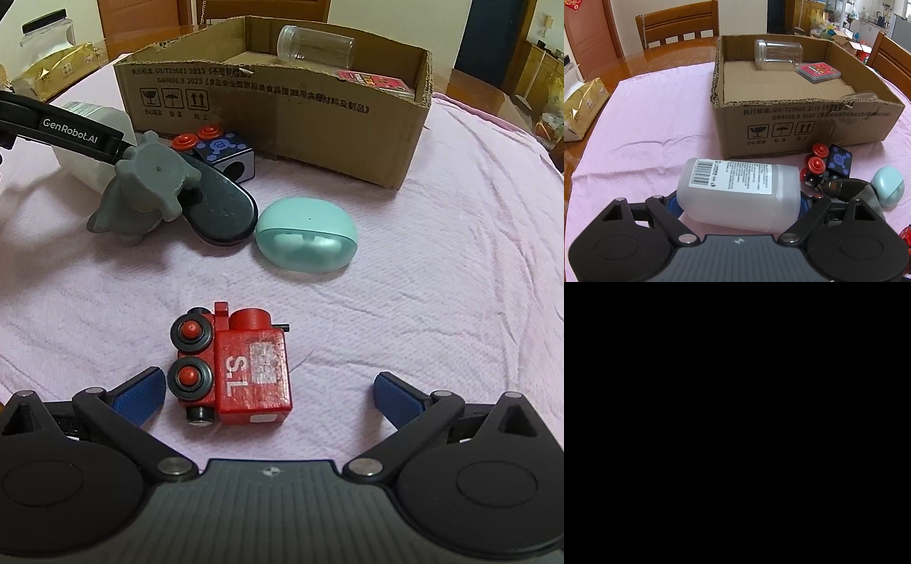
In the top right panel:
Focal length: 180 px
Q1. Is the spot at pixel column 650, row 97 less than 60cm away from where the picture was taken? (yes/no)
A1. Yes.

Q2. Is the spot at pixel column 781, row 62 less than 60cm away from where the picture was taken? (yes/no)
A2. Yes.

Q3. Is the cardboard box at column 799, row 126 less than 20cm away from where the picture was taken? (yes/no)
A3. Yes.

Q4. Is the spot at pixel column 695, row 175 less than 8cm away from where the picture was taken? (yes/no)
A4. No.

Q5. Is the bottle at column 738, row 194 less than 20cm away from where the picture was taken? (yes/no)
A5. Yes.

